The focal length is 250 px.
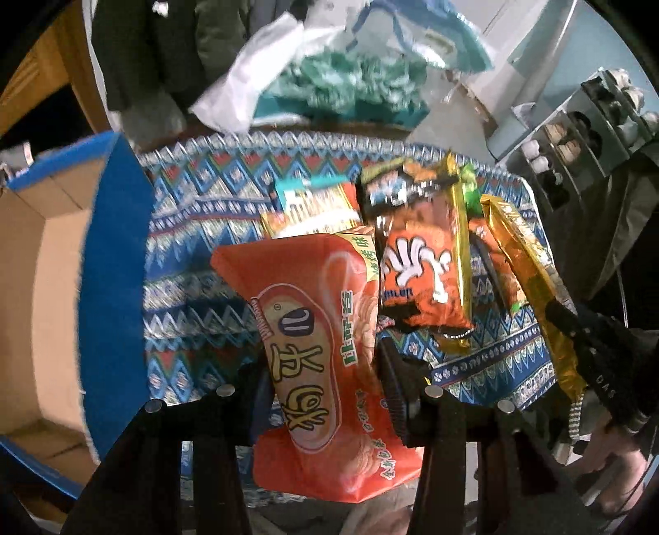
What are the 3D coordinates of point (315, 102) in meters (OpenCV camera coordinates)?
(-0.020, -0.267, 0.319)

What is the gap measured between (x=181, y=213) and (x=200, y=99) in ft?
0.959

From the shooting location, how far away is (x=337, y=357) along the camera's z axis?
98 millimetres

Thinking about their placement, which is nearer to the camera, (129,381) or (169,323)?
(129,381)

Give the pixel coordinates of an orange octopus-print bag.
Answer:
(424, 268)

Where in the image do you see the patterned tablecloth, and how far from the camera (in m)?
[194,284], 0.206 m

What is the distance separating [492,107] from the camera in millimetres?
1114

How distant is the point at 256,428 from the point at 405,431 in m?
0.047

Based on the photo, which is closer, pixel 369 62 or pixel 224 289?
pixel 224 289

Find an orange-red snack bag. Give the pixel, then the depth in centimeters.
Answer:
(317,362), 9.4 centimeters

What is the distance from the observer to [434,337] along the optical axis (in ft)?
0.882

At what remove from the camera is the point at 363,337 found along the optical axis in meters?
0.109

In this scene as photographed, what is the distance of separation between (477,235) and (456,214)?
0.317ft

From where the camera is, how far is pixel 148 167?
228 millimetres

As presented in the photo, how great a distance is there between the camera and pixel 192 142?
9.52 inches

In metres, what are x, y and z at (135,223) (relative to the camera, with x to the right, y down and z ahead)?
(-0.186, -0.052, 0.188)

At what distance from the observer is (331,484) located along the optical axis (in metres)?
0.078

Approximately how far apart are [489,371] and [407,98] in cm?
45.2

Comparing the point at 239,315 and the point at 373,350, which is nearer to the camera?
the point at 373,350

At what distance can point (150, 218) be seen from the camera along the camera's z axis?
0.225 m
